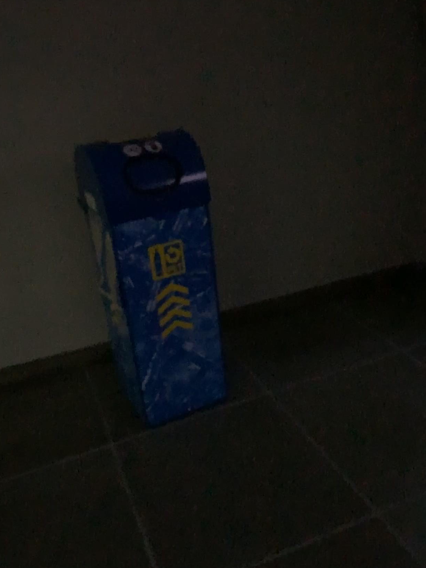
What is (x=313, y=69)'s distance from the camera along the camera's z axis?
8.71 feet

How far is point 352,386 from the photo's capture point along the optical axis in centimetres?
232

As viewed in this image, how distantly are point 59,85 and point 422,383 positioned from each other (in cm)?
192

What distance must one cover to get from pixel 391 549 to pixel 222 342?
133 cm

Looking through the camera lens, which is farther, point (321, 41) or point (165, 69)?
point (321, 41)

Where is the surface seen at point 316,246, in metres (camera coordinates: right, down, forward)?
(0.56, -0.20, 3.00)

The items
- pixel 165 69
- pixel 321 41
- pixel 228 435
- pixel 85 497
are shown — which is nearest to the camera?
pixel 85 497

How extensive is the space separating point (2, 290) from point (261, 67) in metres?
1.55

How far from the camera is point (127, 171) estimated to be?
184 cm

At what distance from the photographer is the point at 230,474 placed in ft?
6.26

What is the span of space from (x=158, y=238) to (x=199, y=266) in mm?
201

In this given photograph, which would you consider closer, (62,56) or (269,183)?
(62,56)

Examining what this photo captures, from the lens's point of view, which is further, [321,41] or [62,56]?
[321,41]

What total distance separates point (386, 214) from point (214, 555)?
2.12m

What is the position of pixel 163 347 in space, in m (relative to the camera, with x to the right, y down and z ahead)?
(-0.19, 0.24, 2.08)

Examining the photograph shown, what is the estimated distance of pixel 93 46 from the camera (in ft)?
7.45

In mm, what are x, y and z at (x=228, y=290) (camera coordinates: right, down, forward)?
(79, 33, 2899)

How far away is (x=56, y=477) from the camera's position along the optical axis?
198 cm

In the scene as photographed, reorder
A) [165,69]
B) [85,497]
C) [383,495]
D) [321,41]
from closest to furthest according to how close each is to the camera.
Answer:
1. [383,495]
2. [85,497]
3. [165,69]
4. [321,41]

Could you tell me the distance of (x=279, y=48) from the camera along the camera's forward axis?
2568mm

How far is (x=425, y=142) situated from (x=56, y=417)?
2320 mm

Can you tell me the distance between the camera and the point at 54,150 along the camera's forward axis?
2.36 metres

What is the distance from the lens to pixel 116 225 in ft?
6.05
